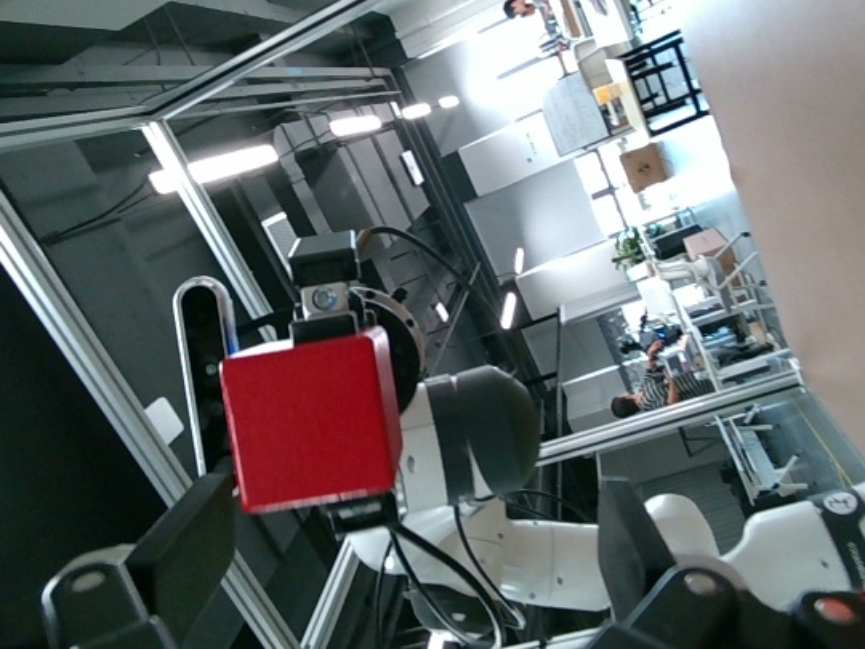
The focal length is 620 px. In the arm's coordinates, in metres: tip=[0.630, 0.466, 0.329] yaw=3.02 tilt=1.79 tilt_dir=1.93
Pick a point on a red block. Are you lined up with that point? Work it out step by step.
Red block: at (311, 412)
Where the gripper would land if lowered straight down: right of the image
Gap right in the image ≈ 0.011 m (measured in the arm's xy plane; from this camera angle, the point appears left of the landing spot)
Gap up in the image ≈ -0.056 m
Image right, in the arm's axes = (cos(yaw), sin(yaw)) = (cos(3.02), sin(3.02)) = (-0.993, 0.121)
Image up, in the arm's axes = (-sin(yaw), cos(yaw)) = (-0.121, -0.993)
Move = gap right × image right + gap up × image up = 0.011 × (-0.993, 0.121) + (-0.056) × (-0.121, -0.993) = (-0.004, 0.057) m
New position = tip + move = (0.630, 0.466) + (-0.004, 0.057) = (0.626, 0.523) m
Distance to move = √((-0.004)² + 0.057²) = 0.057 m
Lined up (within 0.02 m)? 0.057 ≥ 0.02, so no
